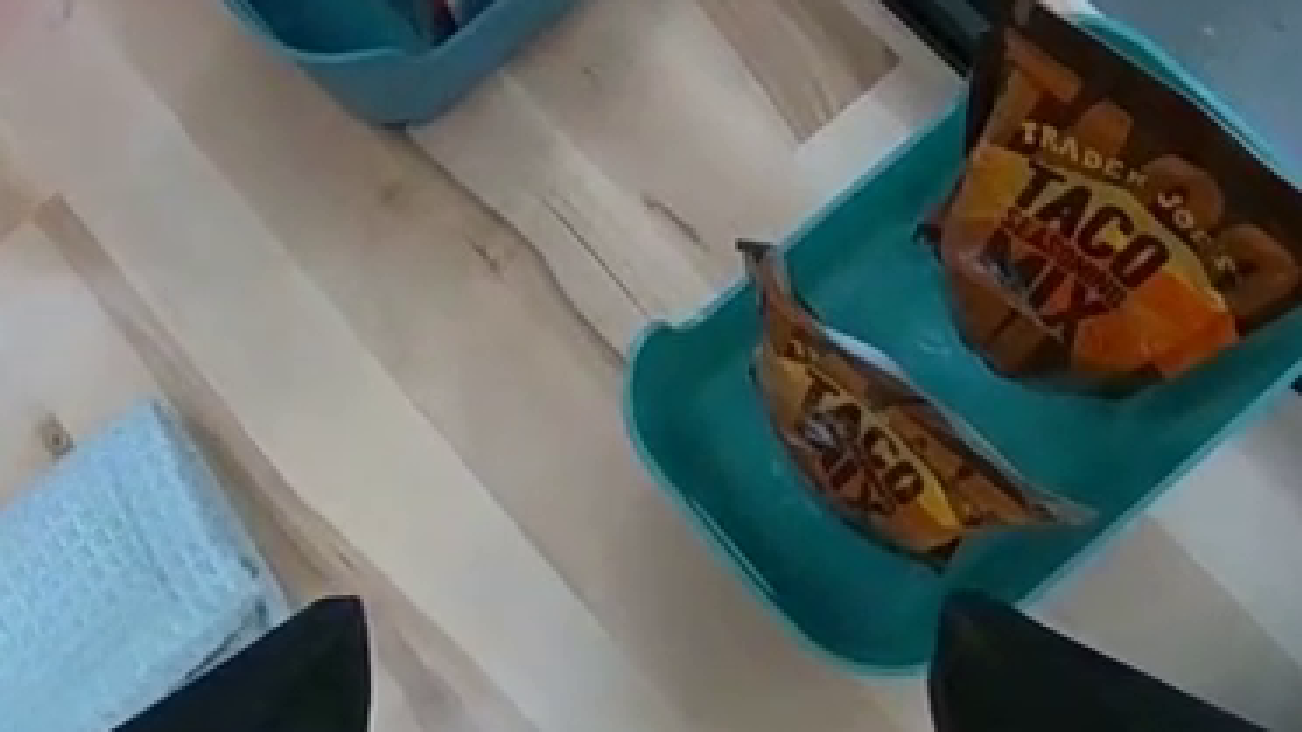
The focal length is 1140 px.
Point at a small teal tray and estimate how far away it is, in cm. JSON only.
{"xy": [1107, 450], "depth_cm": 29.8}
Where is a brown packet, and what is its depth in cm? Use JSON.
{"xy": [890, 457], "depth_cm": 23.6}
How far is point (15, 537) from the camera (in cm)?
32.3
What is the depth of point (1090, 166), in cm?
22.6
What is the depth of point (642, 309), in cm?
33.3
